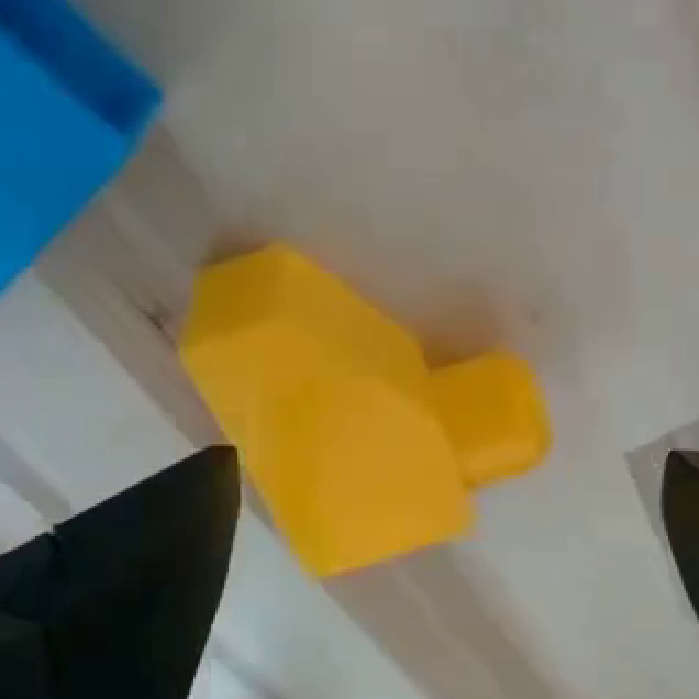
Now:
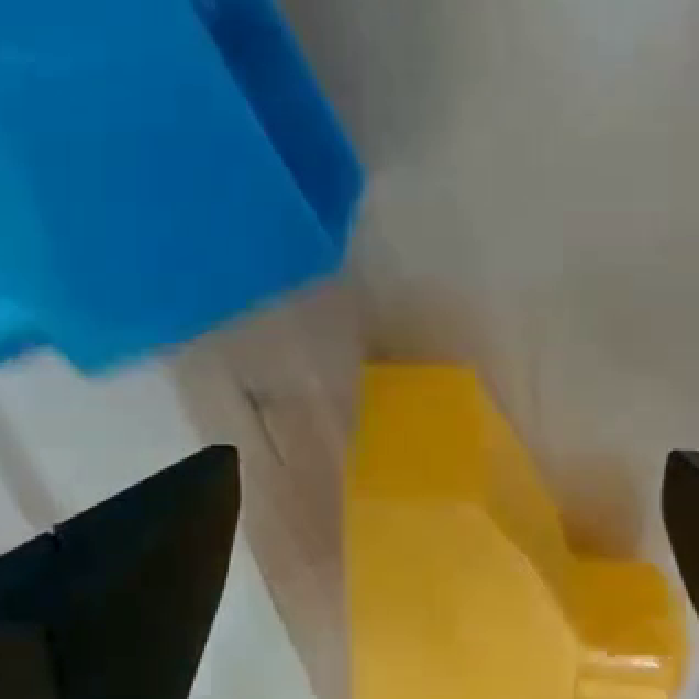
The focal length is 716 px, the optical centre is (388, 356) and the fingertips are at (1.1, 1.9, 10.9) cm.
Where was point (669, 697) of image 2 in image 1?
[539, 452]
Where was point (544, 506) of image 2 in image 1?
[401, 341]
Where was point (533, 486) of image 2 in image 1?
[384, 327]
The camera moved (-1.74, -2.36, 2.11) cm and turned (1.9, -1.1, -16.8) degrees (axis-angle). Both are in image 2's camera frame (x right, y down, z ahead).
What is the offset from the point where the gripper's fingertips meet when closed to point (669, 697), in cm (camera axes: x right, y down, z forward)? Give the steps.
In image 1: (539, 452)
Lens distortion: small
Without the rotation = (539, 452) rotated by (-1.9, 1.1, 16.8) degrees = (516, 518)
Disparity in y = 518 − 697 = -179 px
Pixels from centre = 518 − 356 = 162 px
Depth = (focal length × move down − pixels from centre × move ahead) / disparity = (716 × (-2.36) − 162 × 2.11) / (-179) = (-1689.76 − 341.82) / (-179) = -2031.58 / (-179) = 11.3 cm
Right of the camera = (x − centre x) × depth / focal length = (669 − 388) × 11.3 / 716 = 4.4 cm
Down from the camera = (y − centre y) × depth / focal length = (697 − 356) × 11.3 / 716 = 5.4 cm
From the fingertips = (right, down, depth) − fingertips = (4.4, 5.4, 11.3) − (1.1, 1.9, 10.9) = (3.3, 3.5, 0.4) cm
Is that point where the fingertips would close? no
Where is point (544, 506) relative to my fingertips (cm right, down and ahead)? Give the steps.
In image 1: (401, 341)
Lens distortion: small
Without the rotation = (401, 341) rotated by (-1.9, 1.1, 16.8) degrees = (415, 371)
Disparity in y = 371 − 506 = -135 px
Pixels from centre = 371 − 356 = 15 px
Depth = (focal length × move down − pixels from centre × move ahead) / disparity = (716 × (-2.36) − 15 × 2.11) / (-135) = (-1689.76 − 31.65) / (-135) = -1721.41 / (-135) = 12.8 cm
Right of the camera = (x − centre x) × depth / focal length = (544 − 388) × 12.8 / 716 = 2.8 cm
Down from the camera = (y − centre y) × depth / focal length = (506 − 356) × 12.8 / 716 = 2.7 cm
From the fingertips = (right, down, depth) − fingertips = (2.8, 2.7, 12.8) − (1.1, 1.9, 10.9) = (1.7, 0.8, 1.9) cm
Is that point where the fingertips would close? maybe
